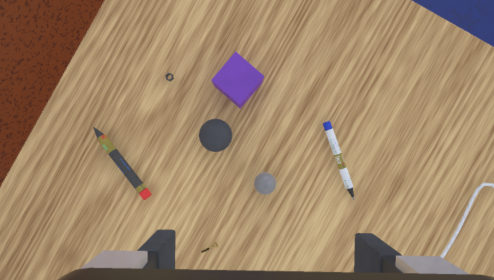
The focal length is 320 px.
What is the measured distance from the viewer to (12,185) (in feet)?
1.424

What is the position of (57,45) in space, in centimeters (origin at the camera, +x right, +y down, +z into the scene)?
(-41.3, -20.6, 70.5)

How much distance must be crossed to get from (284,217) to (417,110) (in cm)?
23.1

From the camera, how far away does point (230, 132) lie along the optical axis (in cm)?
40.6

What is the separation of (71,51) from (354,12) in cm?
64.6

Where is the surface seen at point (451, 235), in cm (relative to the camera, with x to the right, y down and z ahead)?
(27.9, 13.0, 43.7)

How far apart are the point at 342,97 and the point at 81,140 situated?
0.357 metres

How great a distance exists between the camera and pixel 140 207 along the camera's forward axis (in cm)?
43.5

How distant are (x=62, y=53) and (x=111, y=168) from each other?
1.469 ft

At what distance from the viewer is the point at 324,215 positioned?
0.436 m

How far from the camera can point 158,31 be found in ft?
1.434

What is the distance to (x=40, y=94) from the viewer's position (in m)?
0.737

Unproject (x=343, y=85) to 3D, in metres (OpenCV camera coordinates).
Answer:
(0.131, -0.073, 0.438)

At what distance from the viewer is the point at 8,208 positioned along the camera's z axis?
0.434 metres

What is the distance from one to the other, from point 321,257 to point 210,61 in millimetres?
304

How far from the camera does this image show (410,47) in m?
0.439

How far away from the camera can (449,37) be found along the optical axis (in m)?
0.439

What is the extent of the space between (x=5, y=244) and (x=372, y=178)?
1.659 ft
